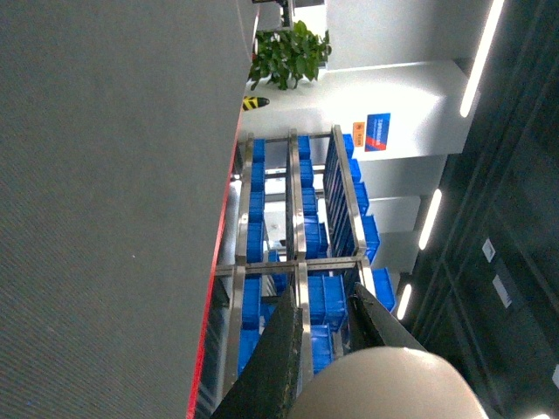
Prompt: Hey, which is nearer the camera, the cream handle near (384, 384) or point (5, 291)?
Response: the cream handle near (384, 384)

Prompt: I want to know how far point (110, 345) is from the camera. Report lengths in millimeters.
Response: 284 mm

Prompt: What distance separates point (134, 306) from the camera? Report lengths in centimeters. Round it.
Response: 33 cm

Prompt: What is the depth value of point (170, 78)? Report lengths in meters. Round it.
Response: 0.47 m

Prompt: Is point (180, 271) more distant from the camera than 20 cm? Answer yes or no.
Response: yes

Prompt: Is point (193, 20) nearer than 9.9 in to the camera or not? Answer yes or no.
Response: no

